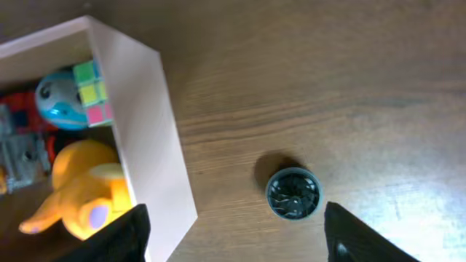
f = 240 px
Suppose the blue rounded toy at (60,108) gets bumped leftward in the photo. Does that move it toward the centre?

no

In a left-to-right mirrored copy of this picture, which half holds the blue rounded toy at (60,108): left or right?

right

